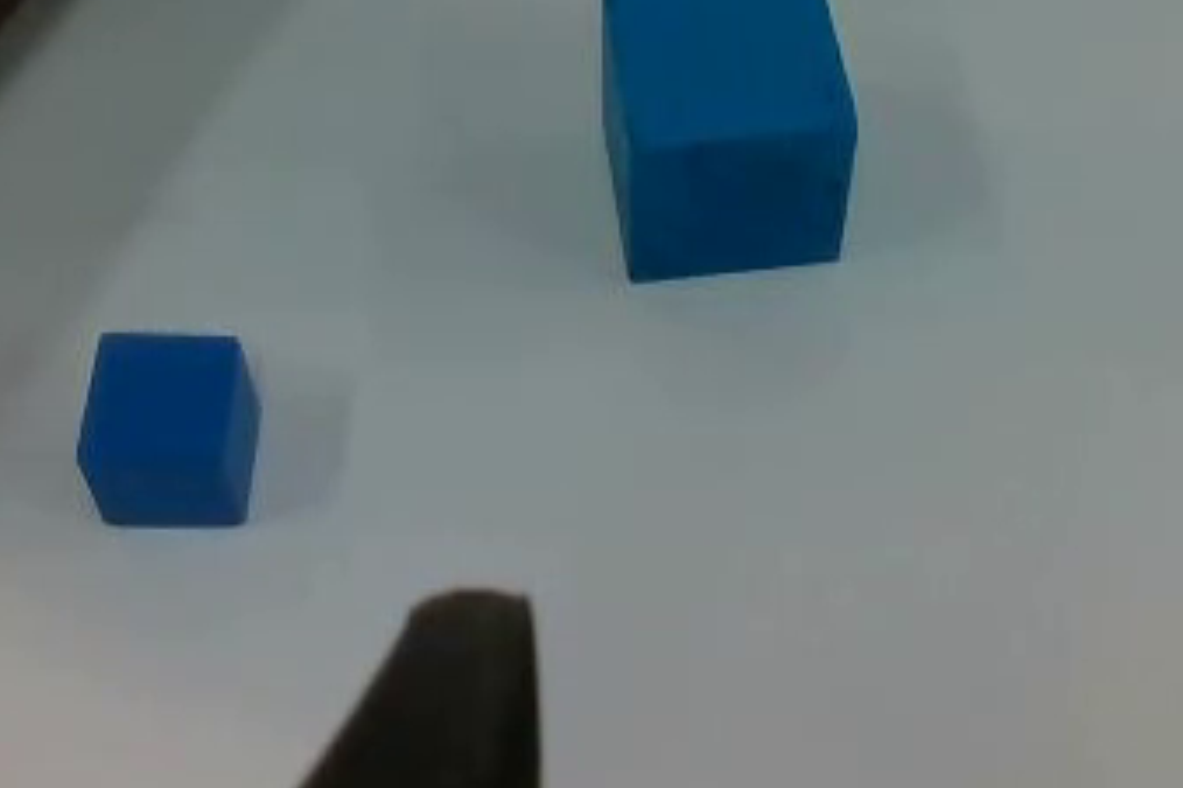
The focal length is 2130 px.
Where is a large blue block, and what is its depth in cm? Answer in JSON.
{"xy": [729, 120], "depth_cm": 44.9}
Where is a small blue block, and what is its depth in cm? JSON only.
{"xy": [169, 429], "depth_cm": 42.4}
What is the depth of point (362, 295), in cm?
48.3
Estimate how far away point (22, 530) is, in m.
0.446
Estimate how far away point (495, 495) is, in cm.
44.9
